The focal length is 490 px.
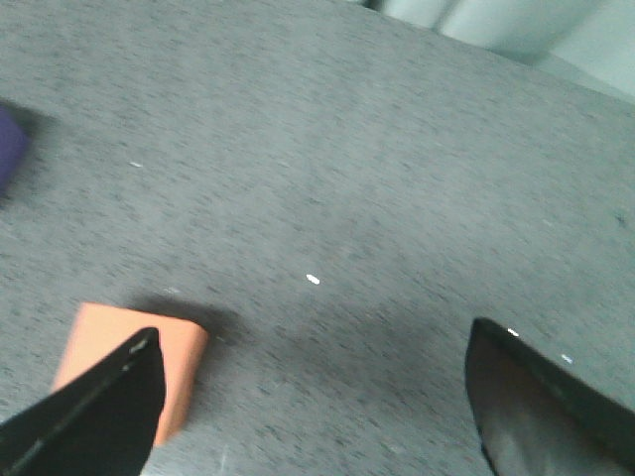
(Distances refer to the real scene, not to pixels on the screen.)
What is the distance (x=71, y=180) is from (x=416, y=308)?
0.818 ft

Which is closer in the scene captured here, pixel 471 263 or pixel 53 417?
pixel 53 417

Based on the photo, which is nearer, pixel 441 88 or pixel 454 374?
pixel 454 374

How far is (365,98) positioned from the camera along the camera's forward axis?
0.383 metres

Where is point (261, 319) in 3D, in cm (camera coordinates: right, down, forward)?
(-3.5, 6.1, 32.2)

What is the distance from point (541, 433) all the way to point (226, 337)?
10.03 inches

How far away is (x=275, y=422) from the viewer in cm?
30.4

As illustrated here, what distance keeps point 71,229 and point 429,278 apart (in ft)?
0.800

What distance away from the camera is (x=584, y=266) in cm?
36.8

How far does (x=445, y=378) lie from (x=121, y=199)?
0.816 ft

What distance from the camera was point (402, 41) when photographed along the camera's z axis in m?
0.404

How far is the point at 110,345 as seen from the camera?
248 millimetres

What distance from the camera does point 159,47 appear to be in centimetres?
37.0

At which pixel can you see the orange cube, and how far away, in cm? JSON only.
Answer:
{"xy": [108, 332], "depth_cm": 25.0}

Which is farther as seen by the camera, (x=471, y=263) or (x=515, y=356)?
(x=471, y=263)

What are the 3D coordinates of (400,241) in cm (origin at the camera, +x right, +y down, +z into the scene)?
(6.2, 1.1, 35.2)

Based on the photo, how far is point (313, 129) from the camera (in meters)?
0.369

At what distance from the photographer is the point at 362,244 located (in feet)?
1.141
